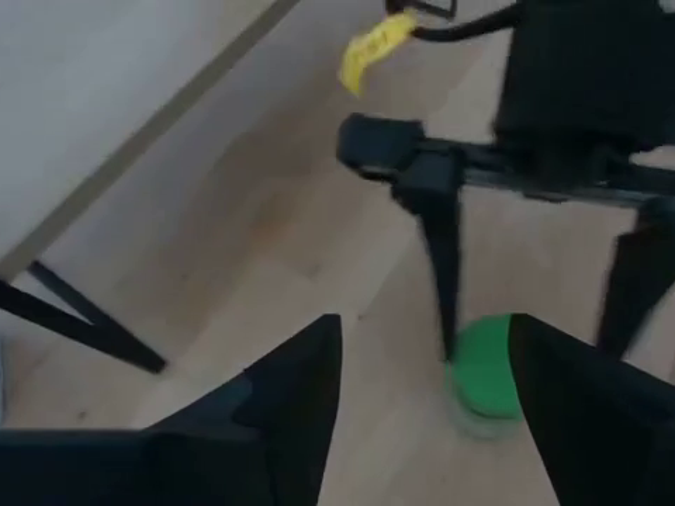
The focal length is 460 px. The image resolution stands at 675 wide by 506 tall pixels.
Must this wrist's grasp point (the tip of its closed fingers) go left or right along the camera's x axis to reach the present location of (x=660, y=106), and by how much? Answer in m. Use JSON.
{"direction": "right", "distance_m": 0.068}

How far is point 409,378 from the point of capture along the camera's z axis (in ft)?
0.949

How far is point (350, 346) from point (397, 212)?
0.108m

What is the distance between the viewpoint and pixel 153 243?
37.2 centimetres

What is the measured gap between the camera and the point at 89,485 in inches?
1.51

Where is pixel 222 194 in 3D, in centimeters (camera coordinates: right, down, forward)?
(-9.2, -4.7, 38.2)

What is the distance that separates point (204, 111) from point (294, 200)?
5.36 inches

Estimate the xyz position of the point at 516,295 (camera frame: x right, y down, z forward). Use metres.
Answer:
(0.122, 0.029, 0.300)

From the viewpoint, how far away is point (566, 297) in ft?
0.962

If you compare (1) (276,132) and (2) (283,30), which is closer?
(1) (276,132)

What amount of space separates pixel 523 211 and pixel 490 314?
0.084 metres

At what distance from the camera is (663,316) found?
0.276 m

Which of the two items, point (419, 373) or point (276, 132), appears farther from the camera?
point (276, 132)

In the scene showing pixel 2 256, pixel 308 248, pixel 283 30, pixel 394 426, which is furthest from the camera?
pixel 283 30

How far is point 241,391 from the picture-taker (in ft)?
0.230

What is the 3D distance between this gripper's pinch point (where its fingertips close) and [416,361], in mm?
195

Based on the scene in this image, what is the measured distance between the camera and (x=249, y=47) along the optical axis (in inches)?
9.79

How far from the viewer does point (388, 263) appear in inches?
12.92

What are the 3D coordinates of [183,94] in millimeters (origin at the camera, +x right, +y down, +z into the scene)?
(-75, -77, 231)

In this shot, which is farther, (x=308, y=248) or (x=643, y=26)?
(x=308, y=248)

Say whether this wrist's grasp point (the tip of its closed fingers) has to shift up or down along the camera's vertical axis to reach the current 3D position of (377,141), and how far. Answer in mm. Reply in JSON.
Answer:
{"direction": "up", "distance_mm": 63}

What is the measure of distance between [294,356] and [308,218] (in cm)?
27.8

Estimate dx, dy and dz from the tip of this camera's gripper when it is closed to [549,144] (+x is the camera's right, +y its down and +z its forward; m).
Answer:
(0.056, -0.060, 0.052)

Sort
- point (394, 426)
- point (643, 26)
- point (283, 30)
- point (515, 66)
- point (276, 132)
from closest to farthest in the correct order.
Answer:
point (643, 26) < point (515, 66) < point (394, 426) < point (276, 132) < point (283, 30)

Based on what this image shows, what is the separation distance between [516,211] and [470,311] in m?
0.087

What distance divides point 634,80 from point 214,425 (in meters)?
0.135

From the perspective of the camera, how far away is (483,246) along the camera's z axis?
0.320 metres
